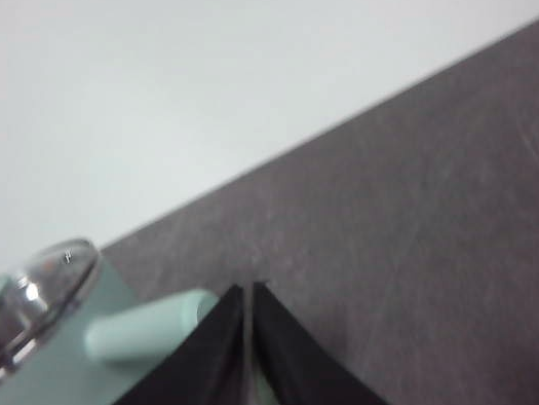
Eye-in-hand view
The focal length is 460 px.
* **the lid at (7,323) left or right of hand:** Left
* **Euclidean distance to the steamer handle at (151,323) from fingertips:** 13.9 centimetres
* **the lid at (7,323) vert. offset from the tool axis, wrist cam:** Down: 10.8 centimetres
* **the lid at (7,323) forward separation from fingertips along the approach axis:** 13.3 centimetres
